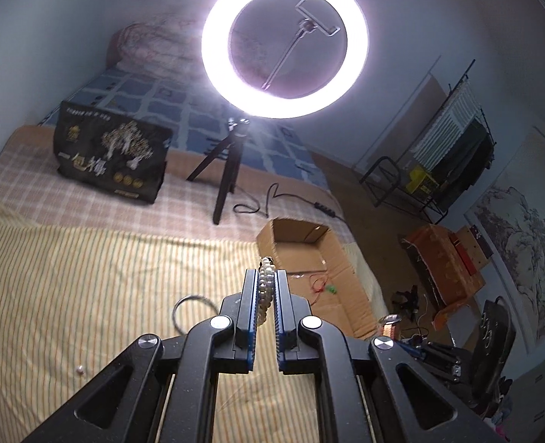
For this image, determine the depth of pixel x=310, y=361.
(A) 0.046 m
(B) 0.022 m
(C) 0.032 m
(D) 0.067 m
D
For this image, determine the depth of pixel x=438, y=150.
(A) 1.704 m
(B) 0.806 m
A
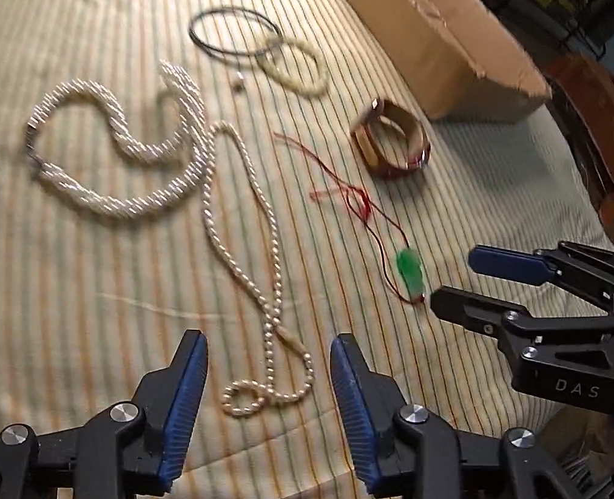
For this image, determine the depth of pixel x=72, y=104.
(A) 0.173 m
(B) 0.118 m
A
For this image, determine the depth of pixel x=439, y=39.
(A) 0.065 m
(B) 0.126 m
(C) 0.465 m
(D) 0.242 m
D
